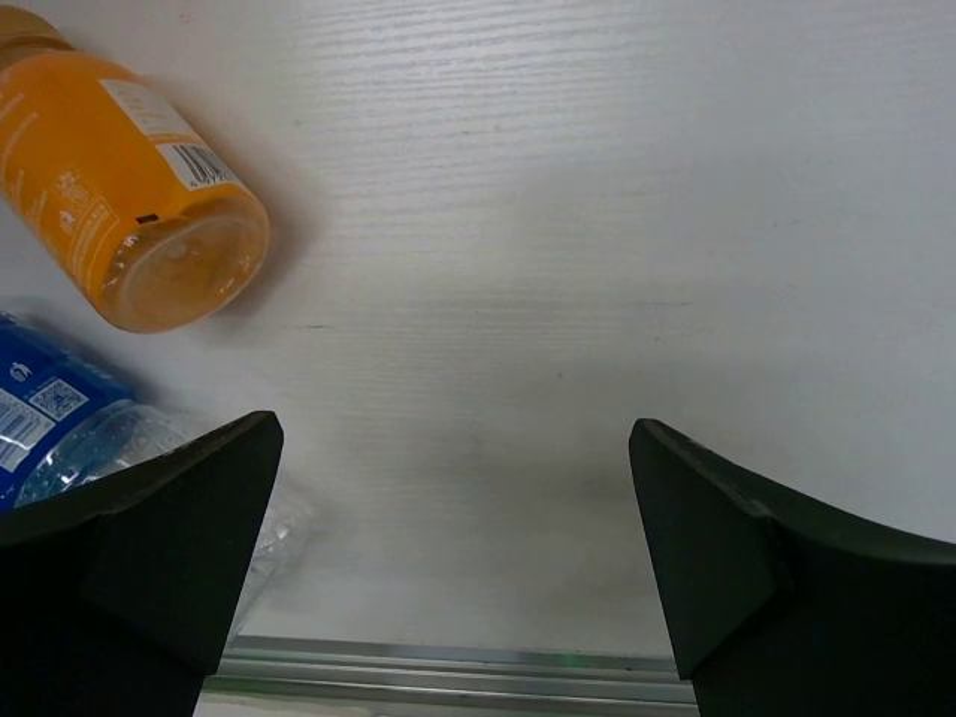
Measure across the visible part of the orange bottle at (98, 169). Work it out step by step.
Physical size: about 6.0 cm
Endpoints: (32, 231), (169, 104)
Size in the image = sqrt((169 - 32)^2 + (231 - 104)^2) = 187 px
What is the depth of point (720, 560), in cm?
9.6
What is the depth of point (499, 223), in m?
0.23
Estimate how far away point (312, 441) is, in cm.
26.0
